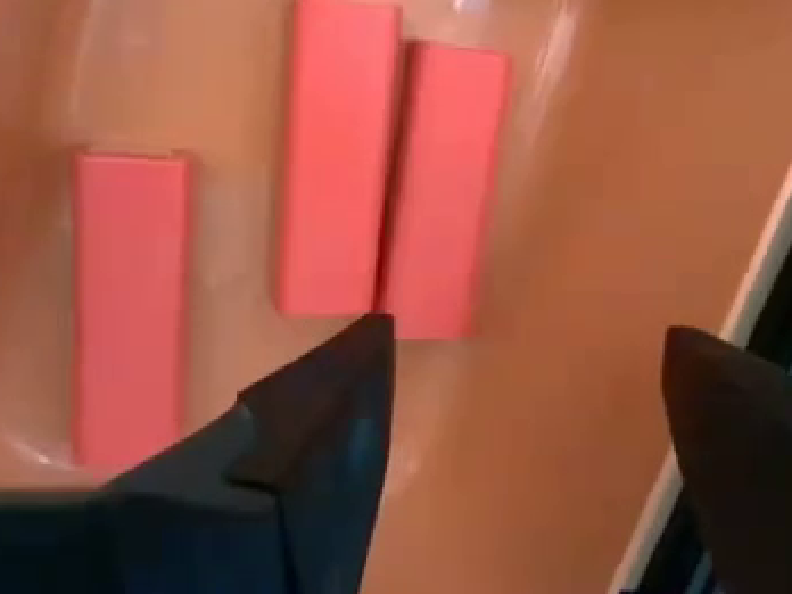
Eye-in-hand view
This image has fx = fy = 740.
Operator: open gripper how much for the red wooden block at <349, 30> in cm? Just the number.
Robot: 2.3
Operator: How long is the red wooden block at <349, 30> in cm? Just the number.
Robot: 7.1
